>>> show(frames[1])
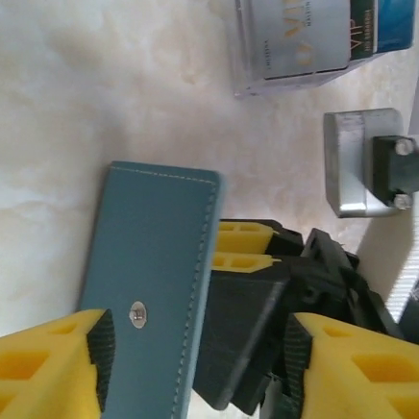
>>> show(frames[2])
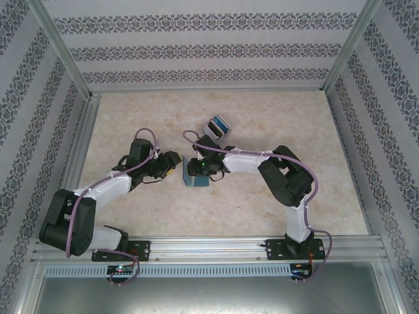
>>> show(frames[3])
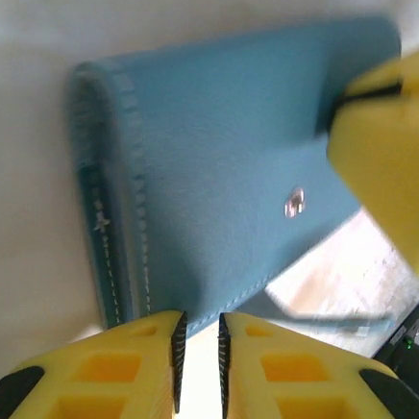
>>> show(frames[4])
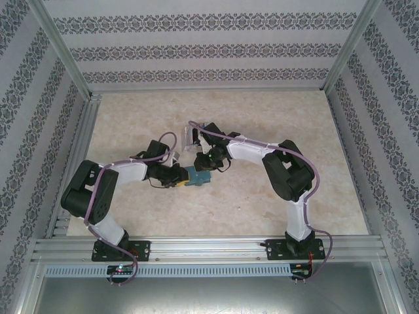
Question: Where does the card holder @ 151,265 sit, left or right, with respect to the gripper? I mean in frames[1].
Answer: The card holder @ 151,265? left.

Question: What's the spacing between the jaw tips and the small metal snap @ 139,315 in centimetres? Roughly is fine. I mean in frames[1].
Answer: About 5 centimeters.

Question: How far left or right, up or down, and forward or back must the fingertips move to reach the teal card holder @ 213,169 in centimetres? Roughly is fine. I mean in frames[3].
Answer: Approximately 0 centimeters right, 4 centimeters up and 1 centimeter forward.

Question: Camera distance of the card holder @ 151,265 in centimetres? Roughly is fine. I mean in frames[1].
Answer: Maybe 14 centimeters.

